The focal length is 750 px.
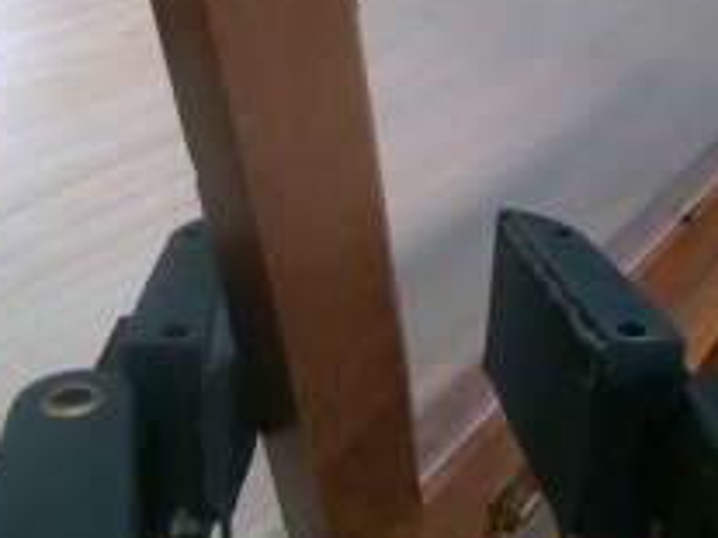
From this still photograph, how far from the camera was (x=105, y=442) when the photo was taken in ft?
0.20

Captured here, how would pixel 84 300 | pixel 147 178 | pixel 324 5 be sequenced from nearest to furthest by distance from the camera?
pixel 324 5 < pixel 84 300 < pixel 147 178

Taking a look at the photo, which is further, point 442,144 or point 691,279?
point 691,279

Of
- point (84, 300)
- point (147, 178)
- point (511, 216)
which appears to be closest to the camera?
point (511, 216)

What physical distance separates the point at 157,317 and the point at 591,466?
0.147ft

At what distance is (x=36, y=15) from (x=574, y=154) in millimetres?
197

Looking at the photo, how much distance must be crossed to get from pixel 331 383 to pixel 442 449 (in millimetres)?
29

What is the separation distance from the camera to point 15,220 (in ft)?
0.63

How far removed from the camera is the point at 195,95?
0.07 m

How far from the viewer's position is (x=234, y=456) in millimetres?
81

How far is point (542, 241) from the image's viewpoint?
0.09 m

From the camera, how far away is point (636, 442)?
75 millimetres

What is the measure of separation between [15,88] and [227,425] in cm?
18.5

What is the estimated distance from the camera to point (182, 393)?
0.236ft

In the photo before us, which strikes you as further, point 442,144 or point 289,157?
point 442,144

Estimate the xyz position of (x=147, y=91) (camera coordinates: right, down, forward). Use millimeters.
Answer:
(-70, -58, 239)

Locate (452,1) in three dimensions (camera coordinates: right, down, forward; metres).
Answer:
(0.012, -0.034, 0.094)

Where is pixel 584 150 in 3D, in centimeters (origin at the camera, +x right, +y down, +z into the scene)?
(4.1, -2.2, 14.0)

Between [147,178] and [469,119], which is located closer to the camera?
[469,119]

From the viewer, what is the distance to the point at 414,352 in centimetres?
9.6

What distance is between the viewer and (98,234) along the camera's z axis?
0.20m
